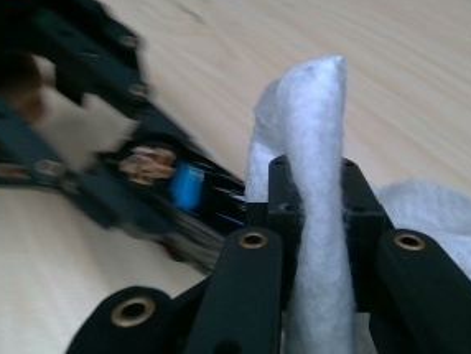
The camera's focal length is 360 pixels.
From this vantage point, how far off is the folded white wipe?
(A) 5.4 inches
(B) 2.4 inches
(C) 3.6 inches

(C)

how far away is the car from the camera in this shot
(A) 7.4 inches
(B) 4.8 inches

(B)

will need to grip the car, how wide is it

0.5 inches

